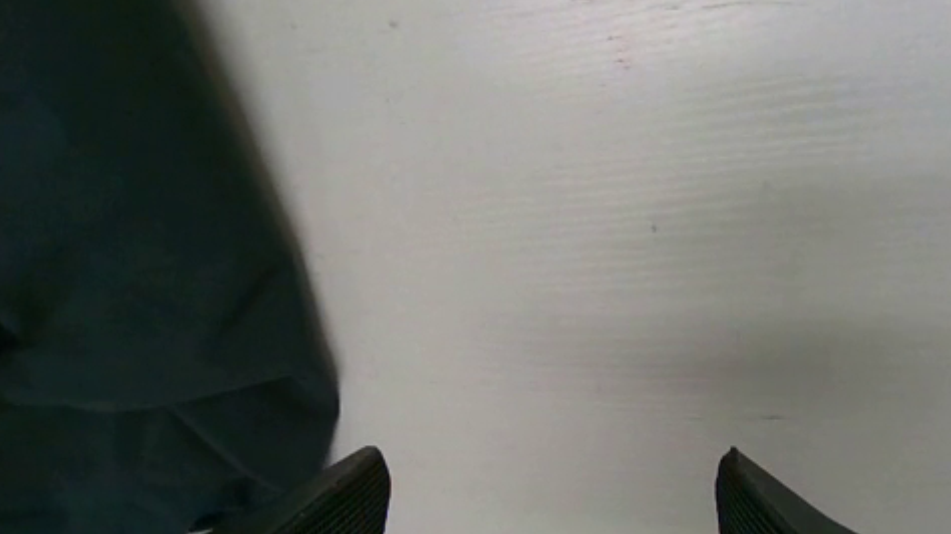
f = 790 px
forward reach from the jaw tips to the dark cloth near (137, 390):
10.8 cm.
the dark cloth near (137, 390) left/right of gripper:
Left.
